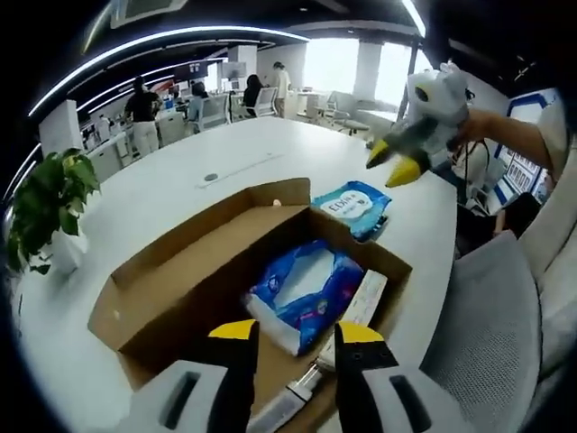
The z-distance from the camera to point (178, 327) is 152 mm.
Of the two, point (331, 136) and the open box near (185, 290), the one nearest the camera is the open box near (185, 290).
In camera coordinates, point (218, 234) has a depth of 274 mm.
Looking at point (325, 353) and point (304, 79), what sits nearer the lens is point (325, 353).
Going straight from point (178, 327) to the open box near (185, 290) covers 45 mm.
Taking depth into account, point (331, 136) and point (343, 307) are 781 mm apart.
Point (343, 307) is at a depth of 201 mm.
